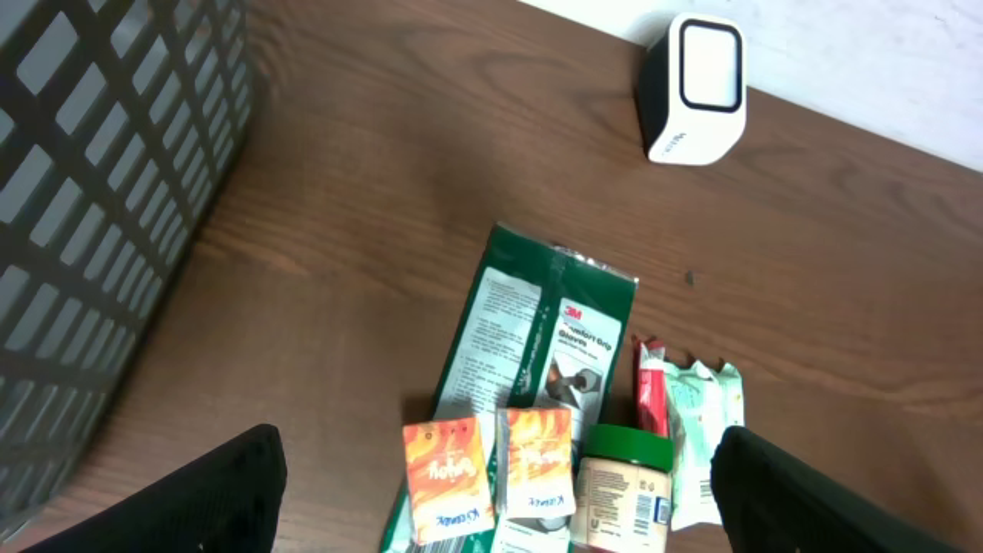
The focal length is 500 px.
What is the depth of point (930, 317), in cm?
55.7
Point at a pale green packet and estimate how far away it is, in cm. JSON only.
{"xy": [704, 392], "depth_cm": 41.8}
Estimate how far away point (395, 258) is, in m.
0.41
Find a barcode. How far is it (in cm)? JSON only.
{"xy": [642, 507], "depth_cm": 33.4}
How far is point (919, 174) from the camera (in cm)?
62.8
